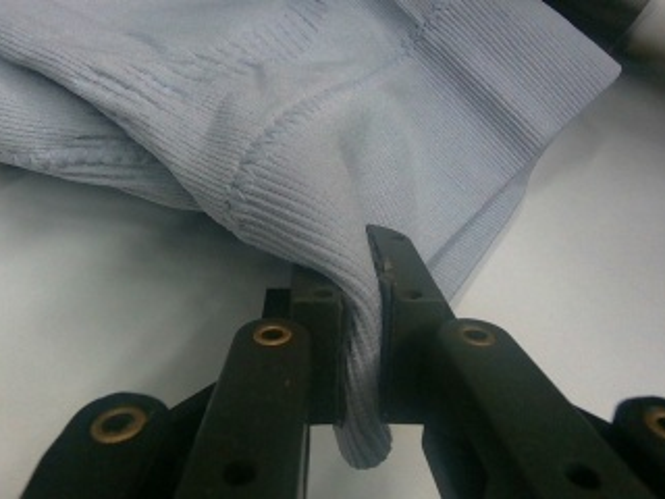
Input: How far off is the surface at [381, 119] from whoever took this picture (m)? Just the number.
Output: 0.143
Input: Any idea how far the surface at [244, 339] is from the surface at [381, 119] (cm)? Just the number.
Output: 9.6
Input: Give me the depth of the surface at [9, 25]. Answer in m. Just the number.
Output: 0.093
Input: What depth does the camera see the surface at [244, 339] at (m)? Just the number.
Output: 0.071
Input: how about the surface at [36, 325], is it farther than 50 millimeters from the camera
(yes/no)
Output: yes
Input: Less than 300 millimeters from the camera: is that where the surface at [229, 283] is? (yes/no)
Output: yes
